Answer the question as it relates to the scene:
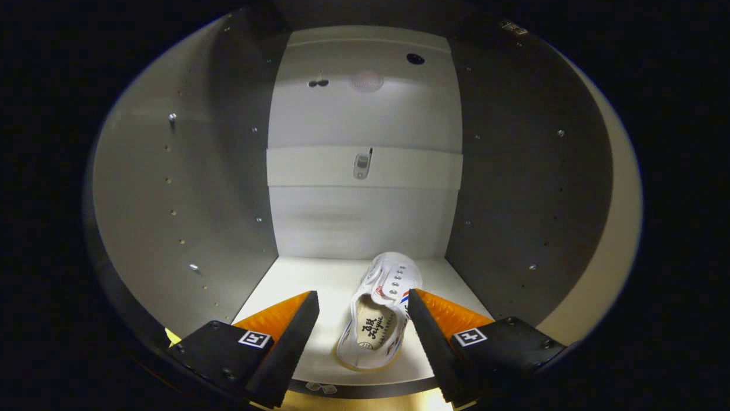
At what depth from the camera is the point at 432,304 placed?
0.364 feet

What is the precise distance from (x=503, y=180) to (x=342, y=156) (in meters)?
0.24

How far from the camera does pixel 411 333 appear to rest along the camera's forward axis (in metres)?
0.17

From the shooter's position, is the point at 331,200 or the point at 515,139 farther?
the point at 331,200

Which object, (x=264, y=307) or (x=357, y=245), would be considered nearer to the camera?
(x=264, y=307)

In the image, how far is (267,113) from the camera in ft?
0.88

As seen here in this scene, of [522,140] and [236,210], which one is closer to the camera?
[522,140]

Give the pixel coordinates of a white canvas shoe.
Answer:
[379, 313]

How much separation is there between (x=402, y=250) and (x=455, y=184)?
17.2 cm

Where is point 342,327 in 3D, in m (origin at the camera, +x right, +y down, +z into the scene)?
(-0.028, 0.169, 0.188)

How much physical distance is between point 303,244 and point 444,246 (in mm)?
277

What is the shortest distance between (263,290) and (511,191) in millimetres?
384

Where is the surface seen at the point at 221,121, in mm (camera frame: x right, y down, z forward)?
(-173, -119, 164)

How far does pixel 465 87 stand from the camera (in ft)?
0.82

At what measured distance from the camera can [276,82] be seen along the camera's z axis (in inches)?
10.18

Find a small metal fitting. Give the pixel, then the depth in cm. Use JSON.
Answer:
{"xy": [361, 165], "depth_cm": 30.5}

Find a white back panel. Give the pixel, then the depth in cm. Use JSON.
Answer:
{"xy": [364, 110], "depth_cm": 28.3}

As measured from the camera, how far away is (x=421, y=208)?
331 millimetres

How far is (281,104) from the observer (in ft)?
0.89

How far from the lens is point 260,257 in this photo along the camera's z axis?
27.5cm
